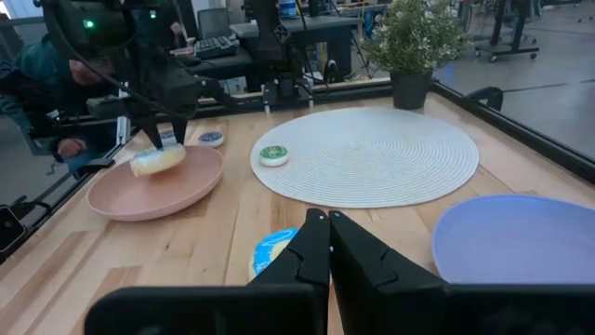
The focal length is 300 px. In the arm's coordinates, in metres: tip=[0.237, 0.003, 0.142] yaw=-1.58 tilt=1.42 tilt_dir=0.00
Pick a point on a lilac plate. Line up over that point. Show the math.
Lilac plate: pixel (513, 238)
Where the gripper would land: below the picture
Error right in the picture ≈ 0.199 m
Error up in the picture ≈ 0.141 m
Picture right, in the arm's axes = (cos(yaw), sin(yaw)) = (cos(-1.58), sin(-1.58)) = (-0.009, -1.000)
Picture up, in the arm's axes = (-sin(yaw), cos(yaw)) = (1.000, -0.009)
Move = error right × picture right + error up × picture up = 0.199 × (-0.009, -1.000) + 0.141 × (1.000, -0.009) = (0.139, -0.200) m
Goal = tip + move = (0.237, 0.003) + (0.139, -0.200) = (0.376, -0.197) m
Distance to move = √(0.139² + (-0.200)²) = 0.244 m
Lined up to begin with (within 0.02 m)? 0.244 ≥ 0.02, so no
